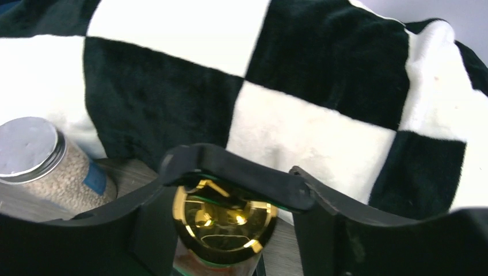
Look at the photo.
From the fingertips, how far forward (along the gripper axis) is the shaker jar at <48, 168> (centimetres)? Tell me briefly. -> Roughly 3.3 cm ahead of the tips.
Would the gripper have to move left or right to meet the shaker jar at <48, 168>? Tell me briefly. -> Left, I think.
